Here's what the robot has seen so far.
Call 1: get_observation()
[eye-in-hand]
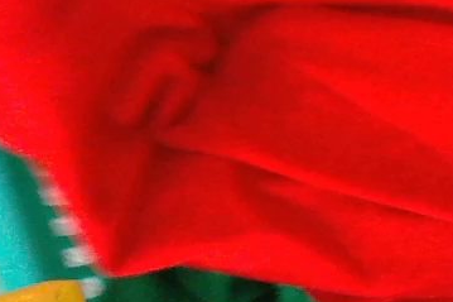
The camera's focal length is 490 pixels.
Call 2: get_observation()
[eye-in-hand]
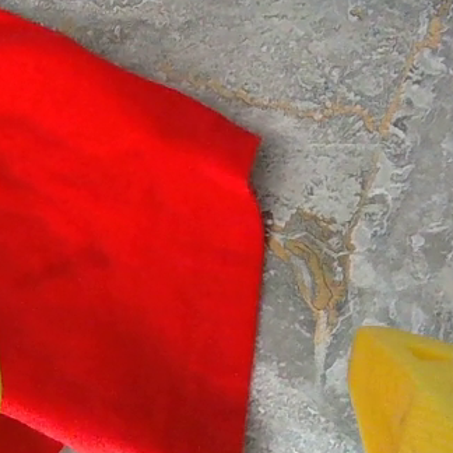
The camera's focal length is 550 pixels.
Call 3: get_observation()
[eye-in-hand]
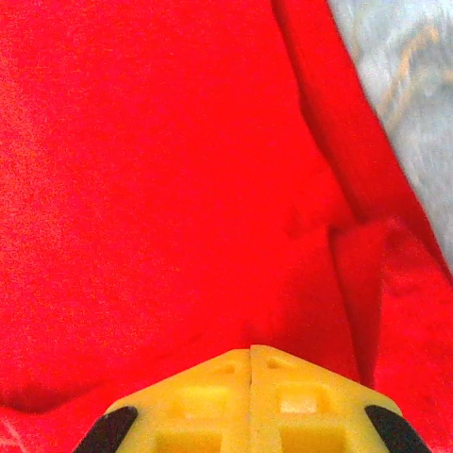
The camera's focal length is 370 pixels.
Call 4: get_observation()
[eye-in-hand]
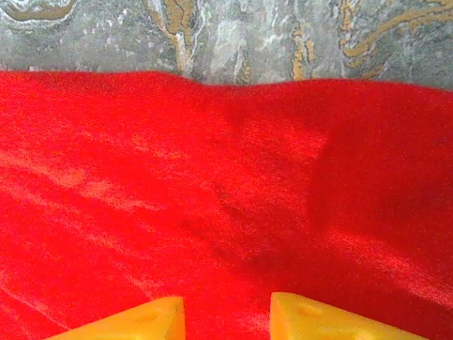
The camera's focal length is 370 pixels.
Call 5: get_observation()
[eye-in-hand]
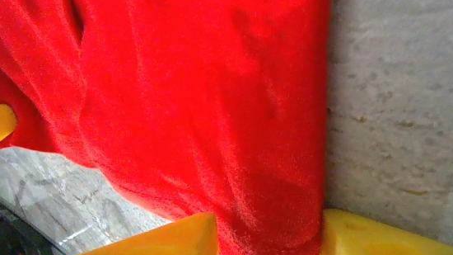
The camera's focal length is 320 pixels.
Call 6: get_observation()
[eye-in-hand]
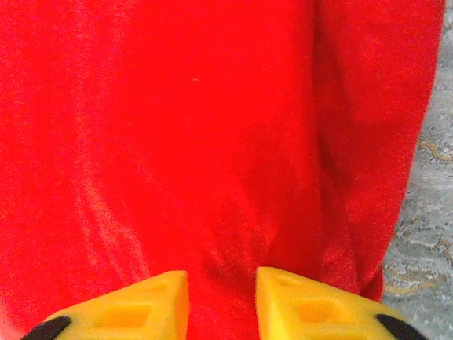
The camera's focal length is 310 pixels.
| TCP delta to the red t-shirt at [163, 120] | 2.5 centimetres to the left, 3.3 centimetres up and 6.0 centimetres forward |
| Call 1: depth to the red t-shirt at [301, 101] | 13.9 centimetres |
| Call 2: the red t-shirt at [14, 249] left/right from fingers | 5.5 centimetres to the left |
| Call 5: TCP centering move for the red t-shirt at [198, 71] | 2.0 centimetres to the left and 4.1 centimetres up |
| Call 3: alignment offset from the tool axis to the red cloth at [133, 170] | 5.0 centimetres to the left and 2.6 centimetres up |
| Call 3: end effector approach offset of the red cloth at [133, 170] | 8.5 centimetres |
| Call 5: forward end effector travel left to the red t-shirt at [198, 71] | 2.0 centimetres |
